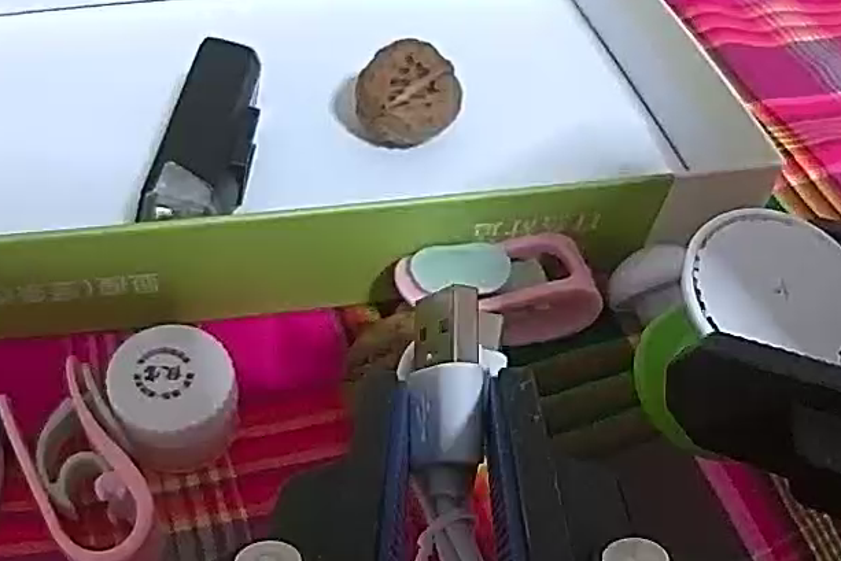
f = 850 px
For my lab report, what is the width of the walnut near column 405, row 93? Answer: 3.4 centimeters
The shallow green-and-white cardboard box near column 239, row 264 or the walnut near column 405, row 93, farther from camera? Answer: The walnut
